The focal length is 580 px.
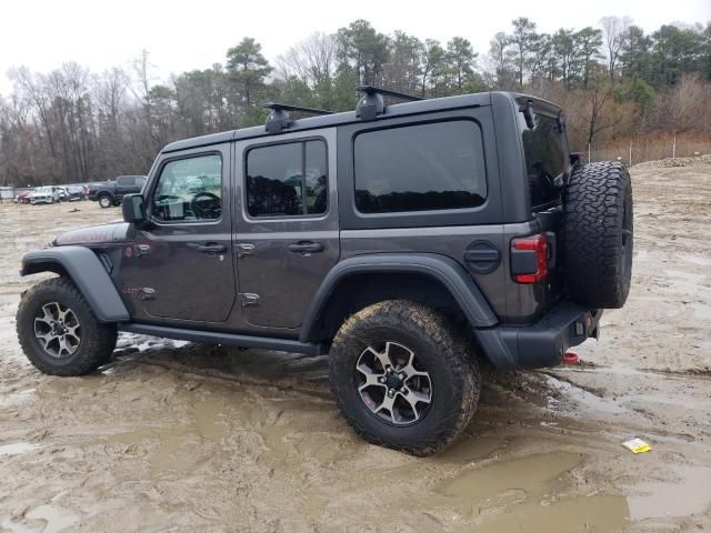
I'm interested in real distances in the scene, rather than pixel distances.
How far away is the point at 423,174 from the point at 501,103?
1.83 feet

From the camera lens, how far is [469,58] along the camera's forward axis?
187 feet

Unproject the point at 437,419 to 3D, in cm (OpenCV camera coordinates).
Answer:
(45, 84, 319)

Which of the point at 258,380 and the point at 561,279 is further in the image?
the point at 258,380

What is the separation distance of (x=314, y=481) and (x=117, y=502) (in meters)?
1.03

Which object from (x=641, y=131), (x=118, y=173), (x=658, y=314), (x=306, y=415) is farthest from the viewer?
(x=118, y=173)

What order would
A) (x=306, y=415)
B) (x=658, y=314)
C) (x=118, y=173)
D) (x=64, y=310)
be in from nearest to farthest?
1. (x=306, y=415)
2. (x=64, y=310)
3. (x=658, y=314)
4. (x=118, y=173)

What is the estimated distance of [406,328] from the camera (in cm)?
322

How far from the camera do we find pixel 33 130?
3036 inches

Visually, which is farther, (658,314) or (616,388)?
(658,314)

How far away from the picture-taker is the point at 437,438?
10.5ft

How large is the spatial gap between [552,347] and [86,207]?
34.7 metres

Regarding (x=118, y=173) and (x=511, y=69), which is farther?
(x=118, y=173)

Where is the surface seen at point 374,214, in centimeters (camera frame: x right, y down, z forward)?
(11, -30, 338)

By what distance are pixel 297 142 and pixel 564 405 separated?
2.53m

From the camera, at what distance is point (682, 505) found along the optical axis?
2.76 m

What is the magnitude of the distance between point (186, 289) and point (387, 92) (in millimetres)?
2035

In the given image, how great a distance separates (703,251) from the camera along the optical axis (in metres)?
9.53

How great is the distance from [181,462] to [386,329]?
1.46 metres

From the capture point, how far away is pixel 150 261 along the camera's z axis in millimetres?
4402

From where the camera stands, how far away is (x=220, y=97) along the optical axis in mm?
65188

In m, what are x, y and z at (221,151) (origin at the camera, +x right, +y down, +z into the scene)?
(-0.94, -0.81, 4.06)

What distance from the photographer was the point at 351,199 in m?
3.46
